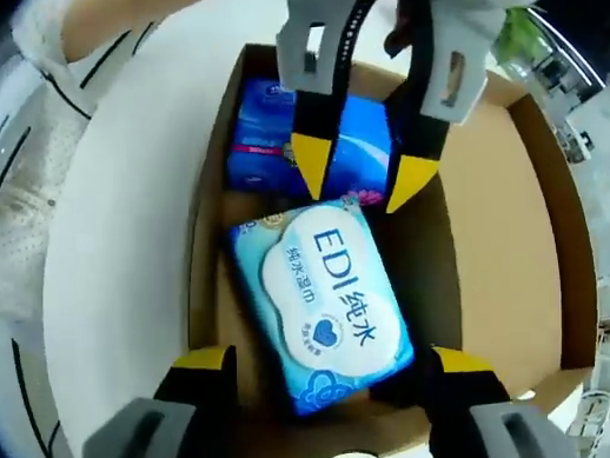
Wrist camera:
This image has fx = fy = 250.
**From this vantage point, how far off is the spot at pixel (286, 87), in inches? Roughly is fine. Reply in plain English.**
The depth of the spot at pixel (286, 87) is 4 inches.

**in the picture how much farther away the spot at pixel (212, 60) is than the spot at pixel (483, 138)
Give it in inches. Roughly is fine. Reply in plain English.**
Relative to the camera, the spot at pixel (212, 60) is deeper than the spot at pixel (483, 138) by 3 inches.

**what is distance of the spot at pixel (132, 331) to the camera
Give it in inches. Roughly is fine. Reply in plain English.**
Looking through the camera, the spot at pixel (132, 331) is about 6 inches away.

